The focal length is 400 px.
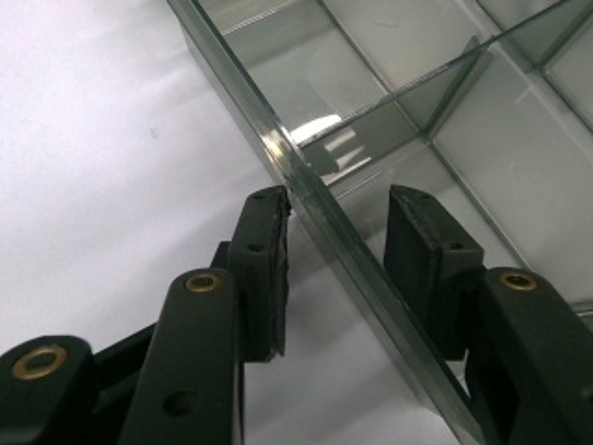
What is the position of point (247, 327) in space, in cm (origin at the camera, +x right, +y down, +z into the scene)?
(-0.8, 1.8, 7.0)

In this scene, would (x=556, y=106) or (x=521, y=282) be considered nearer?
(x=521, y=282)

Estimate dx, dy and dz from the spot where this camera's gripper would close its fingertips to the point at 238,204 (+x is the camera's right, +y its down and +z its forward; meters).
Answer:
(-0.031, -0.013, 0.002)

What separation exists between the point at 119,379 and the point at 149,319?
4.3cm

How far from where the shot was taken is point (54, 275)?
0.355 feet

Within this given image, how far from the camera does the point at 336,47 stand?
0.130 m

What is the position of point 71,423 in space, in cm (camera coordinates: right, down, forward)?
(-2.7, 2.4, 5.0)

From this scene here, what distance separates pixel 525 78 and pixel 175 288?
78 mm

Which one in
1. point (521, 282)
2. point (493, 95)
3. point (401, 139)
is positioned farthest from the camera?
point (401, 139)

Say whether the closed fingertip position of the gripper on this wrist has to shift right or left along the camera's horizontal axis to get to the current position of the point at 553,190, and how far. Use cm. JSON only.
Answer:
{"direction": "right", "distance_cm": 4.4}

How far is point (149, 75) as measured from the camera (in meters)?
0.126

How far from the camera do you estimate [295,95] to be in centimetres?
12.5

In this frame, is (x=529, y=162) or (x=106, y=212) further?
(x=106, y=212)

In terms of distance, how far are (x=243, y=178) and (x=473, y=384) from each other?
80 mm

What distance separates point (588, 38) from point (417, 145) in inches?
2.17

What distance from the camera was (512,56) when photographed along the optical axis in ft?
0.331

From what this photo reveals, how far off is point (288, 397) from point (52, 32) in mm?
131

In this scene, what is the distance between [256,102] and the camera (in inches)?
3.01

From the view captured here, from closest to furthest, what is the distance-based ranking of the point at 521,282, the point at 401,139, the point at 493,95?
the point at 521,282
the point at 493,95
the point at 401,139

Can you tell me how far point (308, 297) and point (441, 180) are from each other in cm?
5.2

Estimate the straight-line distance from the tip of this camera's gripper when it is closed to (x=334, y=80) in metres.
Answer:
0.054

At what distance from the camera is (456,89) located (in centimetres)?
9.7

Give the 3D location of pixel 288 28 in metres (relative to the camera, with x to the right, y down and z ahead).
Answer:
(-0.003, -0.063, 0.131)

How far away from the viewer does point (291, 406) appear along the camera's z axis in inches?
3.96

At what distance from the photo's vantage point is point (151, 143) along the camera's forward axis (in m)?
0.120

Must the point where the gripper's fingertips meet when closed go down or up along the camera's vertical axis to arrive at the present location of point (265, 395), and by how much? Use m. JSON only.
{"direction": "down", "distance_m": 0.036}
